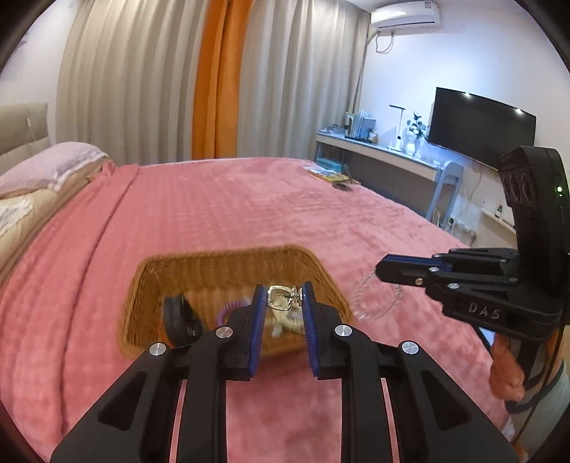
Q: Give me the direct distance from the desk located at column 377, row 150 to the wicker basket located at column 221, row 265. Use centimeters.
A: 158.4 cm
Q: Is the separation between the wicker basket located at column 221, row 265 and the camera under 70 cm? Yes or no?
A: Yes
Q: quick q: the point at column 342, row 223 farther from cam than the desk located at column 377, row 150? Yes or no?
A: No
